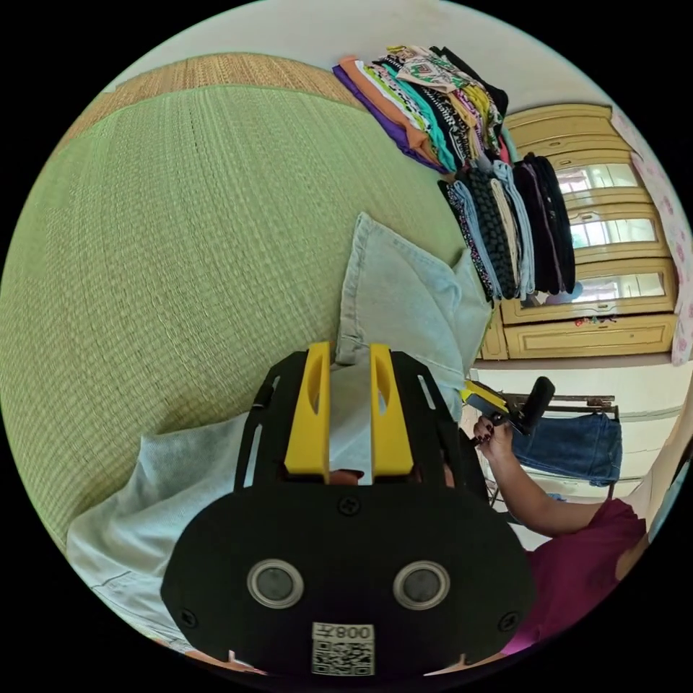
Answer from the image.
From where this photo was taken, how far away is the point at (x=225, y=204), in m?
0.187 m
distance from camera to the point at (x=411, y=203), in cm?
43.5 cm
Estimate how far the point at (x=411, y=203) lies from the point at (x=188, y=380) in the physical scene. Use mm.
597 mm
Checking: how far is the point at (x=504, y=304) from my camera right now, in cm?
169.2 cm
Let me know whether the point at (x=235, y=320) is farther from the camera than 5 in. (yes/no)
Yes
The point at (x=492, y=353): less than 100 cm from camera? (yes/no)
No
